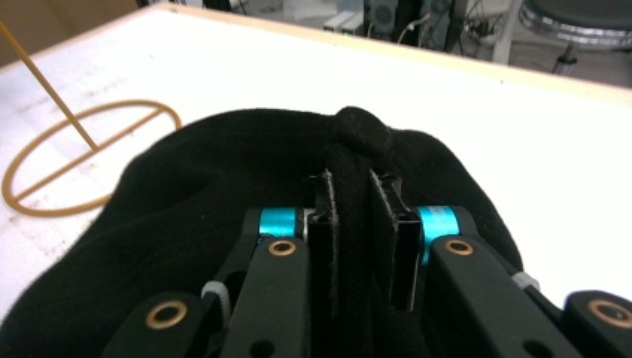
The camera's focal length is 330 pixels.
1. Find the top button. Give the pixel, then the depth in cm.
(361,129), 13.4 cm
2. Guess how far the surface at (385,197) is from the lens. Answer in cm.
8.9
